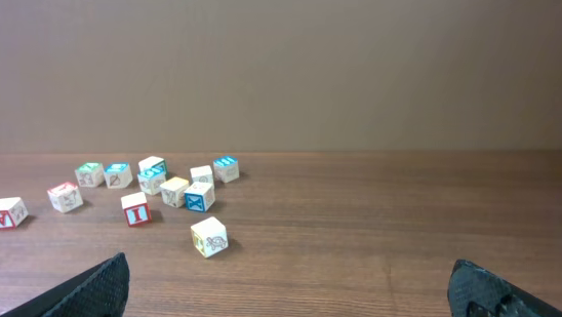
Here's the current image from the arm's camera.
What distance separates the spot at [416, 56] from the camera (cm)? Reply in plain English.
In camera coordinates, the spot at [416, 56] has a depth of 55.5 centimetres.
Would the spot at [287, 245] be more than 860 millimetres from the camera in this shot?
No.
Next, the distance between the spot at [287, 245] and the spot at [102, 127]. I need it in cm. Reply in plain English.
Measured in 3D, the distance from the spot at [287, 245] to the spot at [102, 127] is 47.5 centimetres.
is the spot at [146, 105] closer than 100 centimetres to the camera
Yes.
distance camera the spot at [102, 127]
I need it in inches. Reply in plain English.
Looking through the camera, the spot at [102, 127] is about 25.9 inches away.
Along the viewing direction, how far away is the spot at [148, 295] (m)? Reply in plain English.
The distance from the camera to the spot at [148, 295] is 0.335 metres.
